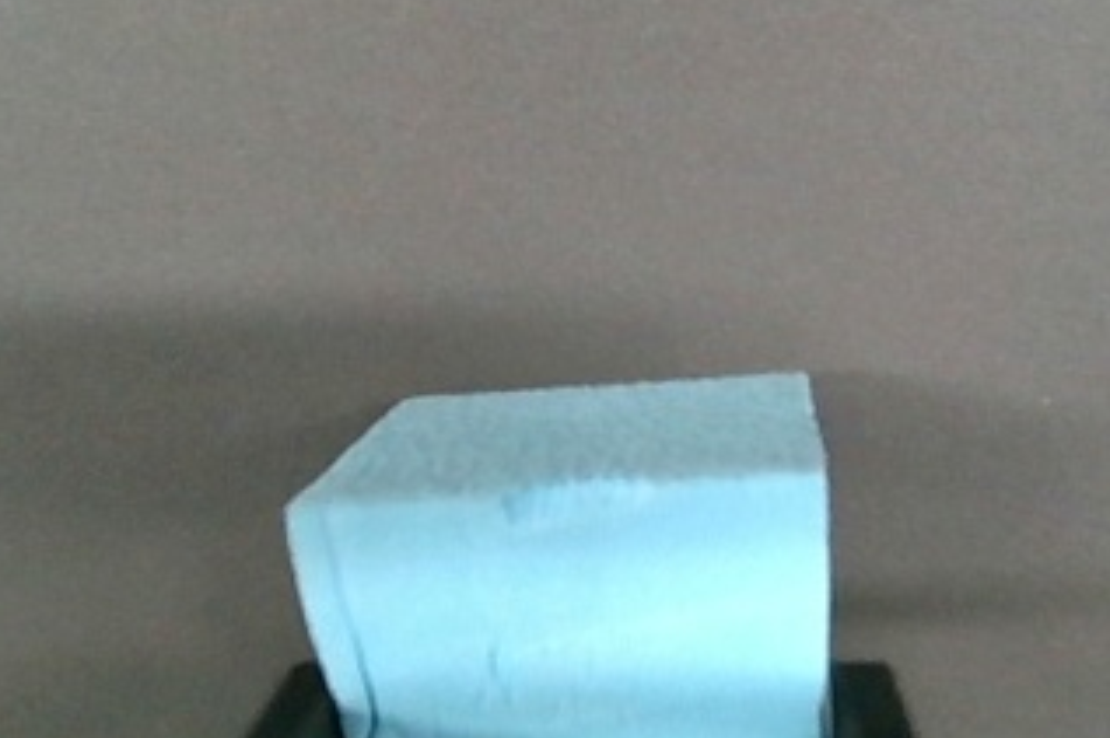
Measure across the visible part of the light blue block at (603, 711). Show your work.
Physical size: about 5.0 cm
Endpoints: (344, 726), (820, 700)
Apparent size = sqrt((820 - 344)^2 + (726 - 700)^2) = 477 px
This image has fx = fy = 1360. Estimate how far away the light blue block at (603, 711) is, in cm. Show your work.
Distance from the camera = focal length * physical size / apparent size = 1360 * 5.0 / 477 = 14.3 cm
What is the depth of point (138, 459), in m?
0.209
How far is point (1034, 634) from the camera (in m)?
0.216
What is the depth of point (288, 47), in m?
0.199
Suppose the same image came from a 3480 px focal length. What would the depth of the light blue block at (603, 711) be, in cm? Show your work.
Distance from the camera = focal length * physical size / apparent size = 3480 * 5.0 / 477 = 36.5 cm
